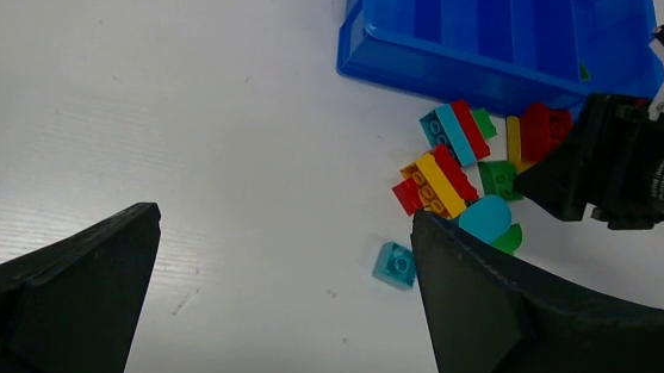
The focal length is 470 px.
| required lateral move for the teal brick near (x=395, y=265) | right |
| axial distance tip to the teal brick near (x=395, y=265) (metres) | 0.11 |
